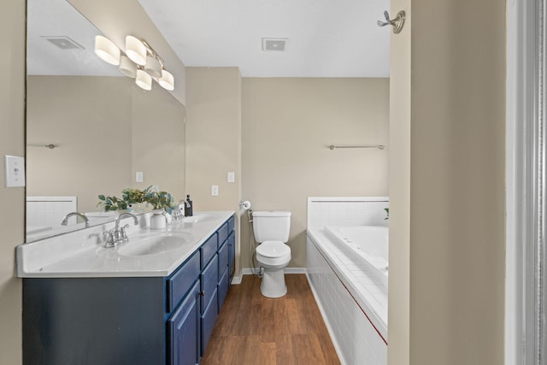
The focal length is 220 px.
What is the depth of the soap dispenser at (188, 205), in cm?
220.7
